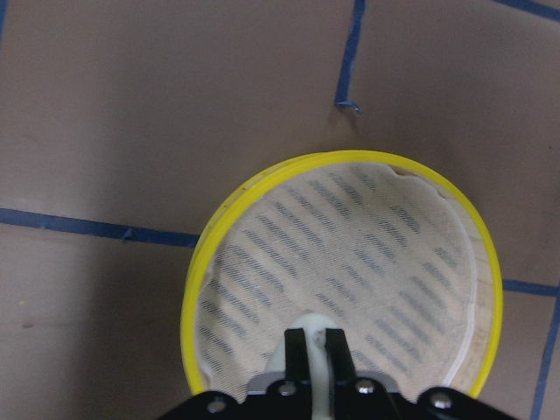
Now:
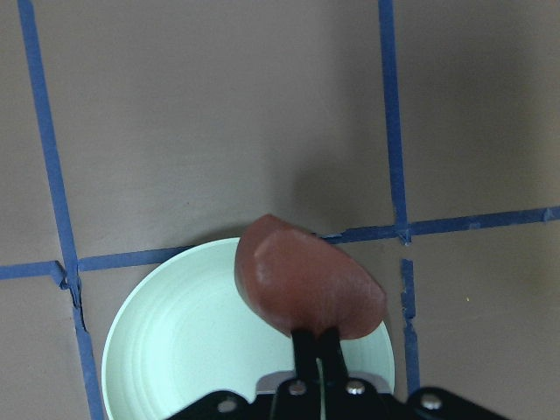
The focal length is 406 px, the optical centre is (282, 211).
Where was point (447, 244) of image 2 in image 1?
out of view
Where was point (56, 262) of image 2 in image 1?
out of view
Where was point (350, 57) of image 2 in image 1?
out of view
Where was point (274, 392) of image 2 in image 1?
on the gripper
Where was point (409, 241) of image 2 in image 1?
out of view
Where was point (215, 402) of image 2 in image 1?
on the gripper
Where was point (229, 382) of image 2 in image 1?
out of view
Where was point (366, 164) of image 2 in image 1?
out of view
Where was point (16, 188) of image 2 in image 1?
out of view
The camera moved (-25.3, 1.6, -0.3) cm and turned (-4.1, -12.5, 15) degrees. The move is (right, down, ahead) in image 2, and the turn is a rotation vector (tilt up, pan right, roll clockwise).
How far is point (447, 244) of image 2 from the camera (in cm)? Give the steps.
In image 1: out of view, so can't triangulate
Estimated depth ≈ 29.8 cm
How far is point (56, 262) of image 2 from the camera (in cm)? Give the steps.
In image 1: out of view, so can't triangulate
Estimated depth ≈ 29.3 cm
